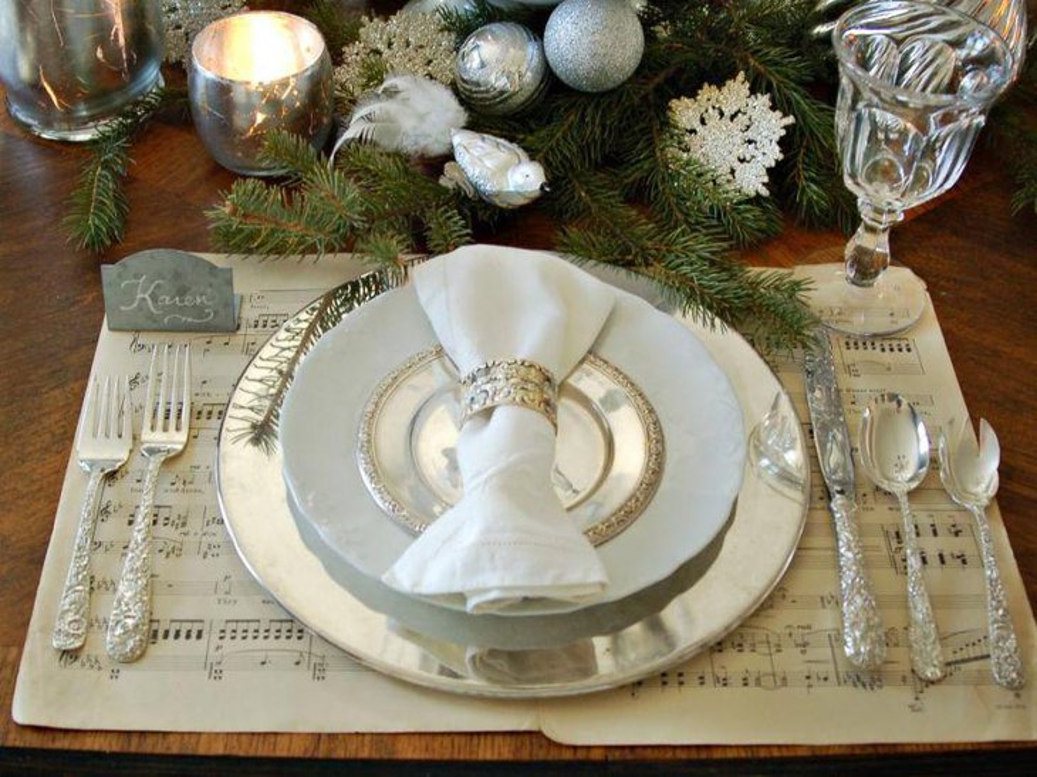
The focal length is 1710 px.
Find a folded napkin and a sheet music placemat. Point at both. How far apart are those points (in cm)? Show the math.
Folded napkin: at (507, 436), depth ~ 88.0 cm
Sheet music placemat: at (681, 705), depth ~ 85.3 cm
Gap in the image plane ~ 15.9 cm
Depth gap = 88.0 - 85.3 = 2.7 cm
Straight-line distance = sqrt(gap in the image plane**2 + depth gap**2) = sqrt(15.9**2 + 2.7**2) = 16.1 cm
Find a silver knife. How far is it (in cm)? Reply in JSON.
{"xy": [841, 509], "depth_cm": 92.6}
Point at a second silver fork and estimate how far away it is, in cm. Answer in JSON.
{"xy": [154, 451], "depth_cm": 94.7}
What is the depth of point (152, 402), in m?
0.97
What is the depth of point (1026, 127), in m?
1.21
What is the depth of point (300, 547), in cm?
88.3
